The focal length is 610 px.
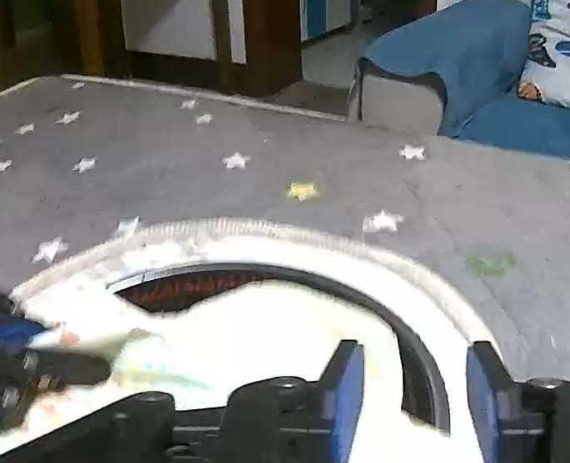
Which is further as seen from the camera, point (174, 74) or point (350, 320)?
point (174, 74)

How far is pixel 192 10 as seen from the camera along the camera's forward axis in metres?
2.630

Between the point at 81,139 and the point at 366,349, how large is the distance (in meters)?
0.391

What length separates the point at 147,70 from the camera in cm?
298.1

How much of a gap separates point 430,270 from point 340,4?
3322 mm

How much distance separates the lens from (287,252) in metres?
0.378

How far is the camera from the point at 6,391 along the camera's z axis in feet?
0.747

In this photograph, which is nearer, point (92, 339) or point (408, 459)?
point (408, 459)

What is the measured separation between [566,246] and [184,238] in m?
0.244

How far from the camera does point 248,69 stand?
8.635 ft

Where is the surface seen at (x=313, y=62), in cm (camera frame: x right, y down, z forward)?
(13.1, -86.0, 307.2)

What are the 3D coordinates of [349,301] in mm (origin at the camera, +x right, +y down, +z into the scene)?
(34, 37, 330)

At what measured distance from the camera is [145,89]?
2.250ft

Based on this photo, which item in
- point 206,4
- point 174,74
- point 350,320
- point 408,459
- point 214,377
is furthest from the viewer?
point 174,74

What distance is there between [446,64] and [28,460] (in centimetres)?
127.0

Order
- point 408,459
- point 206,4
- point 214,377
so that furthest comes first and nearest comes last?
point 206,4
point 214,377
point 408,459

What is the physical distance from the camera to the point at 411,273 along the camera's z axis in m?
0.345

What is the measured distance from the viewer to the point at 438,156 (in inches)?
18.61

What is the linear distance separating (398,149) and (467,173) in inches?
2.63

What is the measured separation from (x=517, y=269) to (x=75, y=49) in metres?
3.428

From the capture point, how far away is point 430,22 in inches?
54.05

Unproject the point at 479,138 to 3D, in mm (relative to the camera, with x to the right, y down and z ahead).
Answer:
(404, -195, 1233)

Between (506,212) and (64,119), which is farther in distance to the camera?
(64,119)
